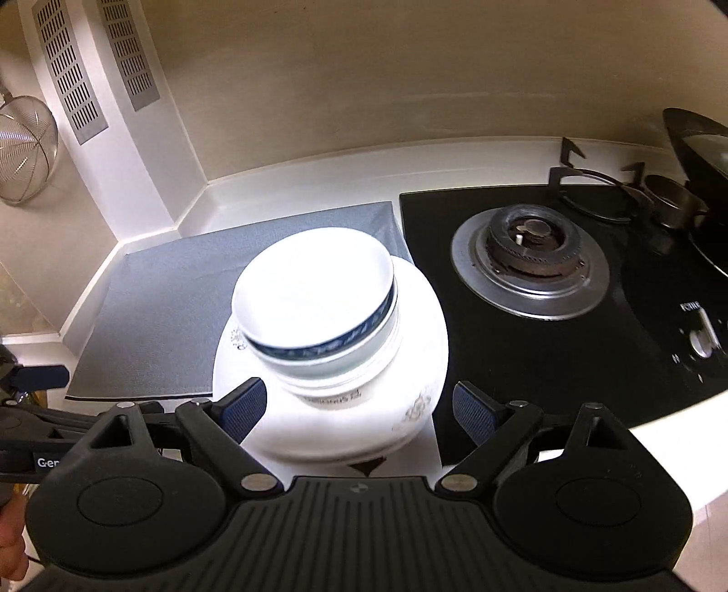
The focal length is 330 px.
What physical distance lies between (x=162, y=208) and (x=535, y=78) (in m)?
0.69

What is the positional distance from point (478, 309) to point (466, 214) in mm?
163

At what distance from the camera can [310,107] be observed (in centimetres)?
50.4

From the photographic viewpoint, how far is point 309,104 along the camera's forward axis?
50.2cm

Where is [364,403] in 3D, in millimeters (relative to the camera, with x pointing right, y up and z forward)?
(6, -74, 250)

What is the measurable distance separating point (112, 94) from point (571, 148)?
0.75 m

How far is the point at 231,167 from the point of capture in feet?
1.89

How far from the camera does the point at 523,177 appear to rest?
1.590 ft

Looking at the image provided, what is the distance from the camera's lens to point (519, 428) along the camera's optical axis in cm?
7.7

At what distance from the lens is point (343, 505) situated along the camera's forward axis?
0.05 meters

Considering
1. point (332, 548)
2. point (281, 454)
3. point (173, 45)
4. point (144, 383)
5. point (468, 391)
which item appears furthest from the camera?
point (173, 45)

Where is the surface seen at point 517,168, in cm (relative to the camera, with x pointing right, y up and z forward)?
(27.9, 23.6, 50.3)

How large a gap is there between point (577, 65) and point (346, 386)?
656 mm

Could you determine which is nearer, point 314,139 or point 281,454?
point 281,454

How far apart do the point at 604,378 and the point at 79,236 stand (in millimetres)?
742

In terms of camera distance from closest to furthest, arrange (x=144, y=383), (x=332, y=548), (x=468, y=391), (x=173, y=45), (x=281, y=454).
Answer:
1. (x=332, y=548)
2. (x=468, y=391)
3. (x=281, y=454)
4. (x=144, y=383)
5. (x=173, y=45)

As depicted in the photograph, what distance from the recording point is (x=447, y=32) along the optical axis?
0.40 m

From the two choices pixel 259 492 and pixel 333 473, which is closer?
pixel 259 492

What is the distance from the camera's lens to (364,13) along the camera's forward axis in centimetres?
38.8

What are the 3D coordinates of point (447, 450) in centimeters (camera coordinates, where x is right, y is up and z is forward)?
(7.1, -11.2, 23.7)

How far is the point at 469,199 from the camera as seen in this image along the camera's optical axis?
0.45m

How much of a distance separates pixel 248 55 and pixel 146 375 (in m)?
0.51

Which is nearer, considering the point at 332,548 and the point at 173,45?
the point at 332,548
